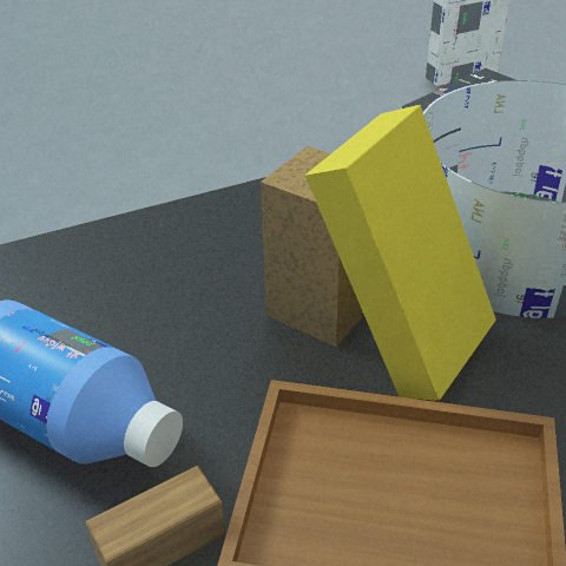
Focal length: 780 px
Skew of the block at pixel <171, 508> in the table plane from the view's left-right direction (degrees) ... 32
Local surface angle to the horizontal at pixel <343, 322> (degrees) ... 90
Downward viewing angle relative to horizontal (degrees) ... 40
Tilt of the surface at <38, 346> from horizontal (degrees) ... 6
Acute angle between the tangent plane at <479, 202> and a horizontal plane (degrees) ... 90
